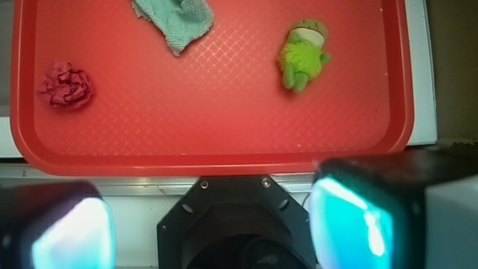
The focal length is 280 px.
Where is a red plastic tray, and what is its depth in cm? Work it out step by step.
Position in the image: (210, 144)
Edge pixels: (13, 35), (406, 35)
Size in the image = 406 − 13 = 393 px
Physical size ≈ 39.7 cm
Distance from the camera = focal length × physical size ÷ size in the image = 280 × 39.7 ÷ 393 = 28.3 cm
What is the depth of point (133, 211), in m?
0.278
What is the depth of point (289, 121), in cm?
28.1
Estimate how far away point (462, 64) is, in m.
0.260
